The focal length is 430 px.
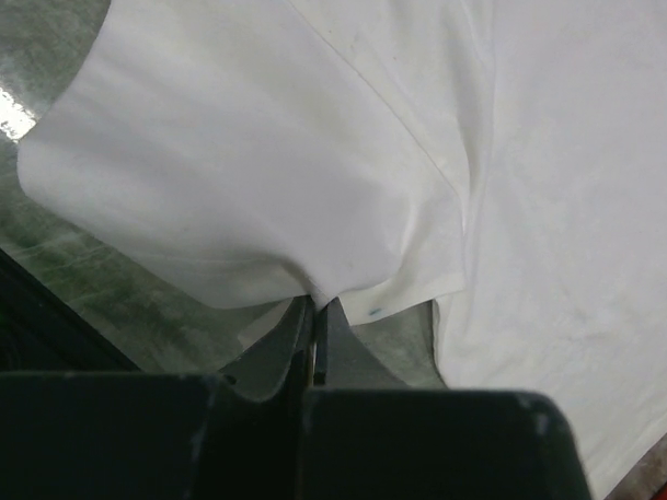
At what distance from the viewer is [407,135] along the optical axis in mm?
230

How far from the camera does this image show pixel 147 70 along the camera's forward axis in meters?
0.181

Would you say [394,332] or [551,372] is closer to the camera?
[394,332]

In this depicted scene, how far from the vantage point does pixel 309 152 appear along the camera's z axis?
213 millimetres

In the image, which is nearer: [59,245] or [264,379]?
[264,379]

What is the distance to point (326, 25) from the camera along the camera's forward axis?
8.03 inches

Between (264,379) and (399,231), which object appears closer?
(264,379)

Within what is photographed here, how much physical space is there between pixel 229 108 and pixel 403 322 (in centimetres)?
16.3

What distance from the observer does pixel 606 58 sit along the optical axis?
0.274m

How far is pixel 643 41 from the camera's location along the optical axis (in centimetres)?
28.2

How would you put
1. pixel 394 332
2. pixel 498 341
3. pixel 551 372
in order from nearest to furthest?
pixel 394 332, pixel 498 341, pixel 551 372

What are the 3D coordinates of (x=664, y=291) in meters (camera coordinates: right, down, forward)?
(0.290, 0.037, 0.369)

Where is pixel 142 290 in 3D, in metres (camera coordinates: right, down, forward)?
(-0.093, 0.020, 0.210)

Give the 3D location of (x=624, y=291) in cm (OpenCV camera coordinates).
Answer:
(24.1, 3.4, 34.8)

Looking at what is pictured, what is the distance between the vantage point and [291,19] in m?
0.195

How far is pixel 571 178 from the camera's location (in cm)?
29.1

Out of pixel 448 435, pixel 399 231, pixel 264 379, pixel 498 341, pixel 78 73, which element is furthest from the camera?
pixel 498 341

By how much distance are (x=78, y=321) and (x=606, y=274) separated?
360mm

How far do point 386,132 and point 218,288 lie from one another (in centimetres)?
11.8

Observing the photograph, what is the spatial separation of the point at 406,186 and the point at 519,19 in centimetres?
12.0

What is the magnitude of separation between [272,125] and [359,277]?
0.086 m

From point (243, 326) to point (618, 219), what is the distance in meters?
0.286

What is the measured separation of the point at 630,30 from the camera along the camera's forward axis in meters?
0.275
